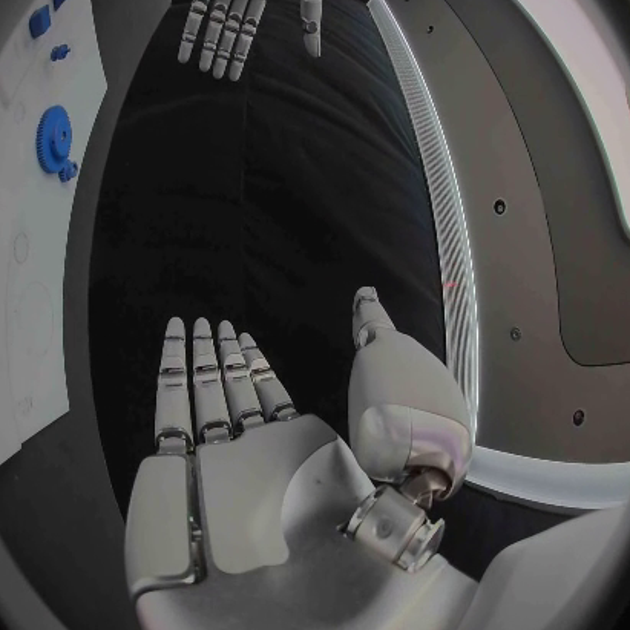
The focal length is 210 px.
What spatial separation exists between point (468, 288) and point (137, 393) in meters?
1.730

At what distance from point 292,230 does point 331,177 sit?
1.021 feet

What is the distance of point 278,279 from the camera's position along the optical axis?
683mm

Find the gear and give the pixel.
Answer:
(54, 138)

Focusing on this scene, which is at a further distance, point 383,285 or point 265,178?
point 383,285

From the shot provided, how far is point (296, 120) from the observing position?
0.746m

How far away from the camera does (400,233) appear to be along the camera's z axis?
108.1cm

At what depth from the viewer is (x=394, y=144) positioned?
1154 millimetres

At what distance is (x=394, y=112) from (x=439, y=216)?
72.6 cm

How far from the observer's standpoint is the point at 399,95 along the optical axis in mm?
1321

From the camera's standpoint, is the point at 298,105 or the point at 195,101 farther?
the point at 298,105

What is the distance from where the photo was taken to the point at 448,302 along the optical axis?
4.183 ft

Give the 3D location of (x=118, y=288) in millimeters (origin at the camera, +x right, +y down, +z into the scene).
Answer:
(-541, -49, 412)

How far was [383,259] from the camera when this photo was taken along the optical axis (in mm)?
983

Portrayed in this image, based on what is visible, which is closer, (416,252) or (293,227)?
(293,227)

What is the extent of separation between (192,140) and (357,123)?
0.893 m

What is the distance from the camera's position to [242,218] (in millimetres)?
619

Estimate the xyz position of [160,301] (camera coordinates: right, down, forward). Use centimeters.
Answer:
(-43.1, -2.5, 47.9)
